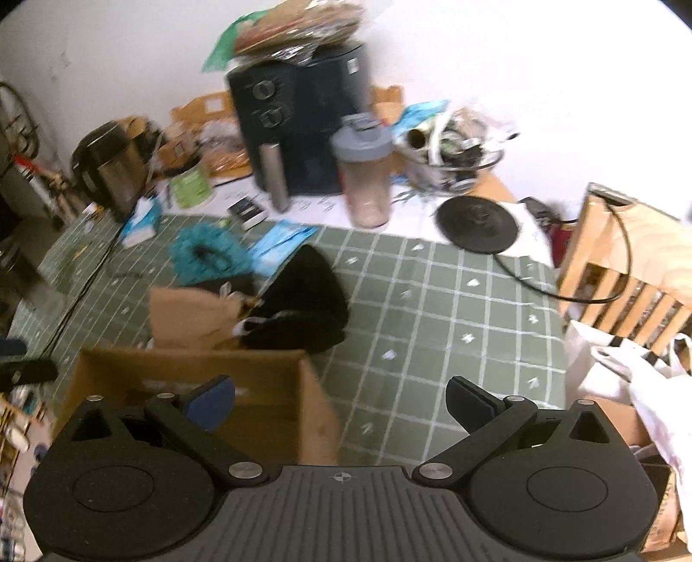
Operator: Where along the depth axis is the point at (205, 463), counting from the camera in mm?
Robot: Estimated at 58 millimetres.
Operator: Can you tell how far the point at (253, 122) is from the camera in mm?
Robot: Depth: 504 millimetres.
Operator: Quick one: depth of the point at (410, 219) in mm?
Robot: Somewhere near 552 millimetres.
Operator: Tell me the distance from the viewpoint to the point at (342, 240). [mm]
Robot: 541 millimetres or so.
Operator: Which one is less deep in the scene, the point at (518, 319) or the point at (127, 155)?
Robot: The point at (518, 319) is in front.
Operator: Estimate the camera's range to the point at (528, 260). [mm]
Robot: I'd say 463 millimetres.
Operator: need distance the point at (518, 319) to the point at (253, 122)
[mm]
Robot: Around 541 millimetres.
